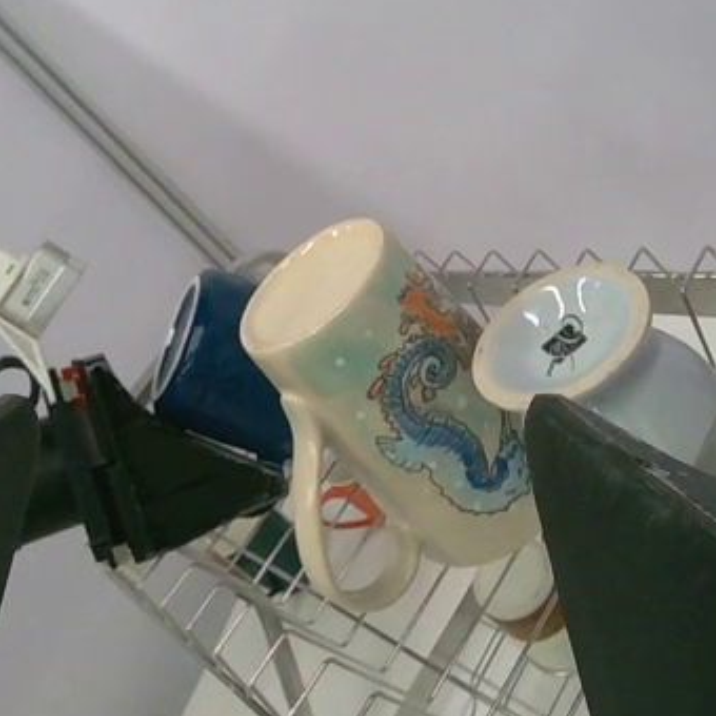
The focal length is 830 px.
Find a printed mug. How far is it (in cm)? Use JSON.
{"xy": [363, 340], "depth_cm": 30.2}
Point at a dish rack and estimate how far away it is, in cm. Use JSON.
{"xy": [405, 714], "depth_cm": 70.8}
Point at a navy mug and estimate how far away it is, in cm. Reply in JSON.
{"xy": [211, 392], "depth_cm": 40.0}
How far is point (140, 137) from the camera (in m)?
1.030
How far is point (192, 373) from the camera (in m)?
0.397
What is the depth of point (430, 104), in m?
0.801
